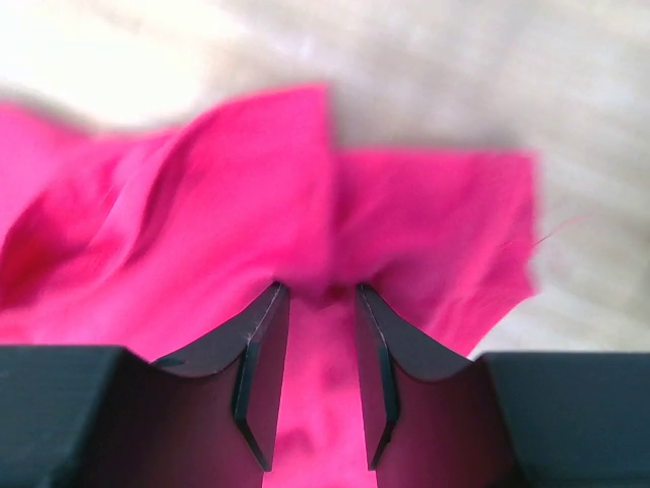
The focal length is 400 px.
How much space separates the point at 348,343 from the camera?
16.4 centimetres

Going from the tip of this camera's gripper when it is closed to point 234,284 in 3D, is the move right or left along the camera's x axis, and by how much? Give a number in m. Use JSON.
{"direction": "left", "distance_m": 0.034}

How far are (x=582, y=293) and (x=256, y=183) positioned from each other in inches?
5.35

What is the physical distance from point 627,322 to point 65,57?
24.7 cm

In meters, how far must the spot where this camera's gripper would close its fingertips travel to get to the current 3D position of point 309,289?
0.008

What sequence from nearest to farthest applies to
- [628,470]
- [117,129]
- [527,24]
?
1. [628,470]
2. [527,24]
3. [117,129]

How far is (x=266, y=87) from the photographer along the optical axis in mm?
152

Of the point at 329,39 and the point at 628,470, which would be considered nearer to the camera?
the point at 628,470

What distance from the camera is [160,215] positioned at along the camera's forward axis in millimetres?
157

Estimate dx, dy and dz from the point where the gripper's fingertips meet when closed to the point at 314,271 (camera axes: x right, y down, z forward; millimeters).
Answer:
(-2, -7, 4)

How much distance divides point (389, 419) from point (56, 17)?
7.31 inches

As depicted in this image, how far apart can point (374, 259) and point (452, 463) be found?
0.359ft

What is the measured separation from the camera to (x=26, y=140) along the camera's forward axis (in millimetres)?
156

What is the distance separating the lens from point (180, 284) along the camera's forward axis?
0.161 metres

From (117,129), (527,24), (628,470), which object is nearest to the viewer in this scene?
(628,470)

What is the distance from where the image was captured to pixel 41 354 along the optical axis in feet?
0.113

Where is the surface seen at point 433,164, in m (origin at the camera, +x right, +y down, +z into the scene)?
(0.039, -0.029, 0.147)

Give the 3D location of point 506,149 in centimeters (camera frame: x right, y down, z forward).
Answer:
(6.7, -3.5, 14.8)

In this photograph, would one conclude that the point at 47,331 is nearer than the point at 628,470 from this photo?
No

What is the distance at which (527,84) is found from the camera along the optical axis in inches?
5.64

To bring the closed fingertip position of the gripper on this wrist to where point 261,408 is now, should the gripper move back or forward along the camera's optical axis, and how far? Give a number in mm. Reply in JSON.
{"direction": "back", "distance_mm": 60}

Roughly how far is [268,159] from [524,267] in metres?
0.107

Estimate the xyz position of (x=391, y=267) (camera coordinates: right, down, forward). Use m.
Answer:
(0.025, 0.009, 0.153)

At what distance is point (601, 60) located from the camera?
13.9cm

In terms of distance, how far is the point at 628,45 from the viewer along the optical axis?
0.452 ft

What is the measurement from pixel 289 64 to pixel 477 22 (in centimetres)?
6.9

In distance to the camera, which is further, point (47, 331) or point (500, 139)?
point (47, 331)
